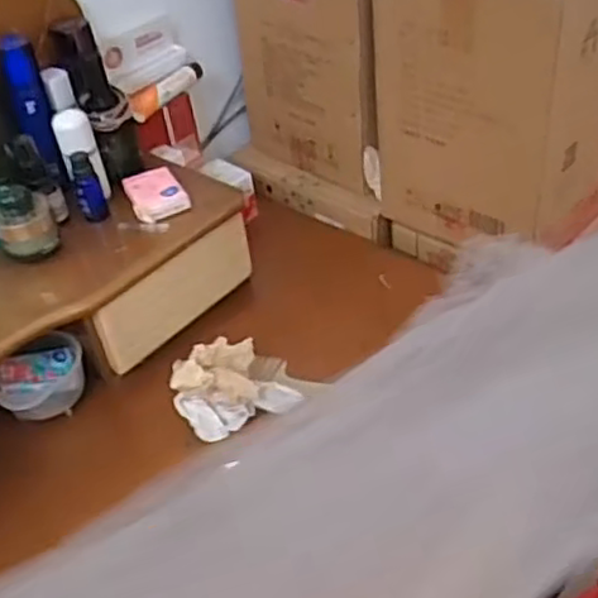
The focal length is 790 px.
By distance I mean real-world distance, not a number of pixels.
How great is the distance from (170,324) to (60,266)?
0.136 meters

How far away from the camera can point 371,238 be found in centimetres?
107.9

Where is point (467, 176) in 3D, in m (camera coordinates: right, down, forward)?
(0.193, -0.140, 0.911)

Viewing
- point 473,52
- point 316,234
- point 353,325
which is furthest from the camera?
point 316,234

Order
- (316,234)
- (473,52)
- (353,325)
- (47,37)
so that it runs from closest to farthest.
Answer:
(473,52)
(47,37)
(353,325)
(316,234)

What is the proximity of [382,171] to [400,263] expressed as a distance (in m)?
0.125

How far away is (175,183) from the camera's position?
89.7cm

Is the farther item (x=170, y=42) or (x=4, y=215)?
(x=170, y=42)

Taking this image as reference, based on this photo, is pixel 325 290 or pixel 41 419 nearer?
pixel 41 419

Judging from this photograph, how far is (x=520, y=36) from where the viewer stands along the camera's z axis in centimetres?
77.5

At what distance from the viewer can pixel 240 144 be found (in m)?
1.183

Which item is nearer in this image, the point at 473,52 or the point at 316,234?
the point at 473,52

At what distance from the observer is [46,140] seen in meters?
0.885

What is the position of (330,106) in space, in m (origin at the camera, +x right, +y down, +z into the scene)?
(0.041, -0.244, 1.027)

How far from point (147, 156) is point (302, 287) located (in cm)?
26.3

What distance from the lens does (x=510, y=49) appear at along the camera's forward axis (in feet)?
2.587

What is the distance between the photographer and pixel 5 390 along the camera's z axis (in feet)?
2.703

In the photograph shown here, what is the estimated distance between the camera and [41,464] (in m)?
0.855

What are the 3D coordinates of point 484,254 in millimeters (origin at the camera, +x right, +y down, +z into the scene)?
(162, -38, 691)

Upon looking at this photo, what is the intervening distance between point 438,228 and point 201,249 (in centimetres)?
29.5

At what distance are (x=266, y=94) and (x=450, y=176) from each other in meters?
0.302

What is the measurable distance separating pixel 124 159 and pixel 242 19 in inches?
9.85

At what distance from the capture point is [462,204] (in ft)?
3.087
